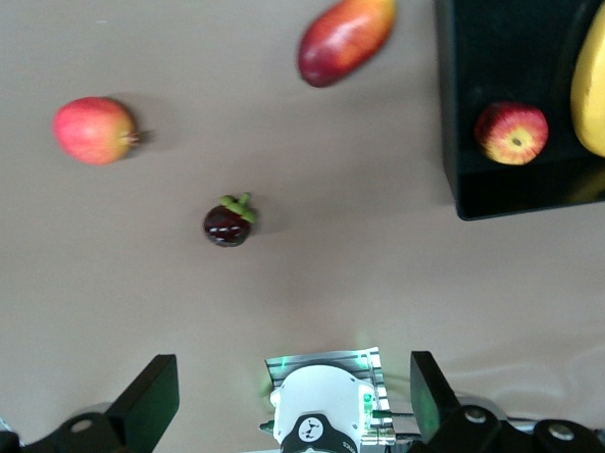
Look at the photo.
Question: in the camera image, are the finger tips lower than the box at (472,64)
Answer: yes

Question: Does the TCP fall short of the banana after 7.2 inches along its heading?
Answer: yes

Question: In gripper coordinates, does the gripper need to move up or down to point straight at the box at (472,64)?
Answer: up

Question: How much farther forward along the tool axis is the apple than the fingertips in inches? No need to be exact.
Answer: approx. 10 inches

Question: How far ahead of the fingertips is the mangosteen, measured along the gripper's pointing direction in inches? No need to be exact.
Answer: approx. 13 inches

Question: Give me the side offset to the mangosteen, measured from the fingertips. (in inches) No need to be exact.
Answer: left 4 inches

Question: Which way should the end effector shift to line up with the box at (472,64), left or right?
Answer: right

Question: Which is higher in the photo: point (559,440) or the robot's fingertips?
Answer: the robot's fingertips

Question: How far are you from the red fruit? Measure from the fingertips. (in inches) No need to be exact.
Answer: approx. 15 inches

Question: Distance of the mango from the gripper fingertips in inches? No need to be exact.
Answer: approx. 13 inches

